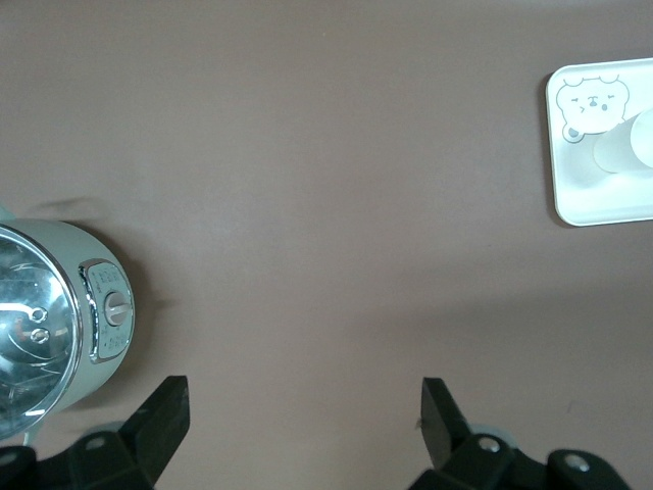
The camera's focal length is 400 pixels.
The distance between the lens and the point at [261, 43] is 0.545 m.
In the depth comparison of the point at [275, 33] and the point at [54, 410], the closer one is the point at [54, 410].
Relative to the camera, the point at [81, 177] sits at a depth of 0.546 m.
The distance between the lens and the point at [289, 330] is 0.552 m.
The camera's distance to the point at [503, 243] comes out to 0.552 m.
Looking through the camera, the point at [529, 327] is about 0.555 m away.
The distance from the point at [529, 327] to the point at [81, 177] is 0.662 m.
